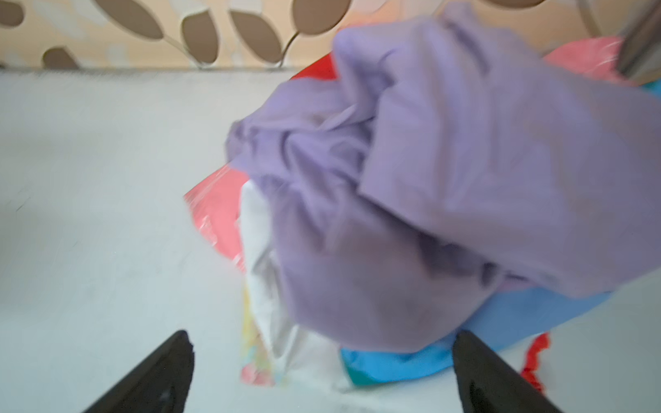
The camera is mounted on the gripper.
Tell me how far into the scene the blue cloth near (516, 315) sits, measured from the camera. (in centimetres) 19.5 cm
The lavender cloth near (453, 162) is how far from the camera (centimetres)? 18.5 cm
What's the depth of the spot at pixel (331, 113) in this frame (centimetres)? 20.9 cm
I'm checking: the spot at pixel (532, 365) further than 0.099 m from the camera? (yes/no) Yes
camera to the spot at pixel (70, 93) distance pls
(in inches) 19.1 in
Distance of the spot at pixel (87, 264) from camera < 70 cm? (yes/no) Yes
